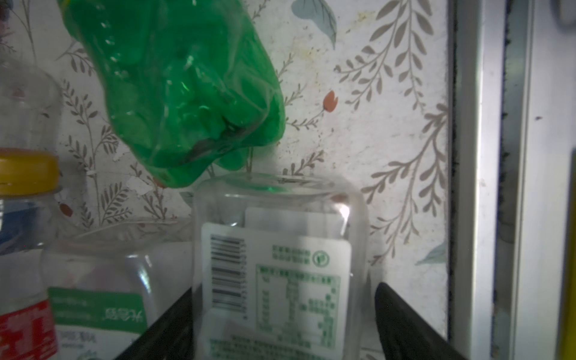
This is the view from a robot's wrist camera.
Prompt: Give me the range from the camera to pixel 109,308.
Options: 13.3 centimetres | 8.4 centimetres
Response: 8.4 centimetres

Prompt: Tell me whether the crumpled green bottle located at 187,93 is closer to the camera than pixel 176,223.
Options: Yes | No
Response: Yes

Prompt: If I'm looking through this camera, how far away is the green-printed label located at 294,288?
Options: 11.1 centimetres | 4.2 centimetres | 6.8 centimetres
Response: 6.8 centimetres

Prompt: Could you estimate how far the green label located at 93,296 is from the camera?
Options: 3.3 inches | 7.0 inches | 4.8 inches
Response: 3.3 inches

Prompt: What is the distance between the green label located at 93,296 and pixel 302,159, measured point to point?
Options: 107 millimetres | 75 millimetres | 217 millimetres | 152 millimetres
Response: 107 millimetres

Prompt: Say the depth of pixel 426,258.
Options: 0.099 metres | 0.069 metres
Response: 0.099 metres

